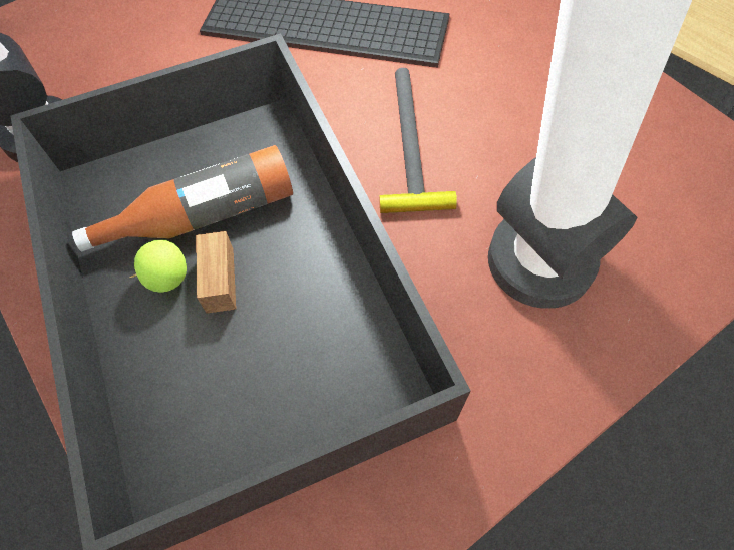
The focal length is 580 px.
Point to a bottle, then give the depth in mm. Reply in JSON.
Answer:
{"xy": [196, 200], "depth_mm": 784}

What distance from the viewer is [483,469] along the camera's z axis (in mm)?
683

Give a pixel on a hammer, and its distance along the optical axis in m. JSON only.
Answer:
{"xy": [412, 161], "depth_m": 0.867}

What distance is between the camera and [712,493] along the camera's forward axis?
1318mm

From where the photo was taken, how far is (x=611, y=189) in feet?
1.95

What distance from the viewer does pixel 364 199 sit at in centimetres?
72.0

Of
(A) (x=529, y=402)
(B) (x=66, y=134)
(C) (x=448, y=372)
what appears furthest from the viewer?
(B) (x=66, y=134)

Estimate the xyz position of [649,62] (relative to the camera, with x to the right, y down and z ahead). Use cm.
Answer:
(19.9, -15.0, 41.2)

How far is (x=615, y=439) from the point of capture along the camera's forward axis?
137.6 cm

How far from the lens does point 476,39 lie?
3.369ft

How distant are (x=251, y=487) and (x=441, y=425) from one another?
0.24 m

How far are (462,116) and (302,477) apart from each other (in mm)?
613

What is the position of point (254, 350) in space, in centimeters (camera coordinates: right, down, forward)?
(-14.6, 9.8, 75.3)

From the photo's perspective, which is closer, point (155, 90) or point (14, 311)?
point (14, 311)

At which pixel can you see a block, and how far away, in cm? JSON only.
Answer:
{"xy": [215, 272], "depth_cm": 75.4}

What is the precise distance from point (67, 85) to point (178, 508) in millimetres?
781

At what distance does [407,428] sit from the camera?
0.63 meters

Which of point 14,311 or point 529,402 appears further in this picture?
point 14,311

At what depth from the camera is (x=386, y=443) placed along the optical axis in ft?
2.14

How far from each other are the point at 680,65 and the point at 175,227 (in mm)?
1858

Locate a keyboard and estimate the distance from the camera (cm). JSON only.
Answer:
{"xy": [329, 25], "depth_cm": 102.7}
